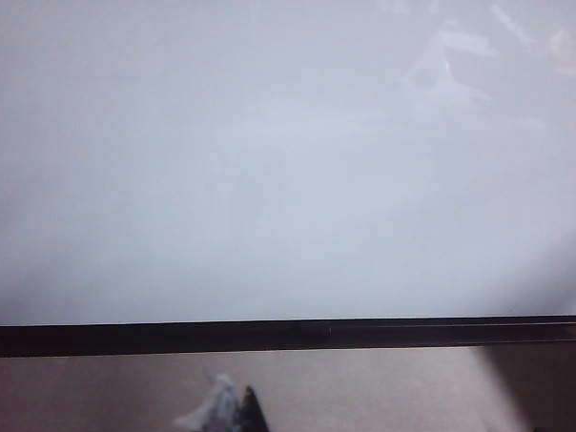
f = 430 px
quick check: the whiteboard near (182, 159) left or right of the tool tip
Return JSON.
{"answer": "left"}

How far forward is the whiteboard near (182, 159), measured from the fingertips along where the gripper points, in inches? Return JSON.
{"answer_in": 11.9}

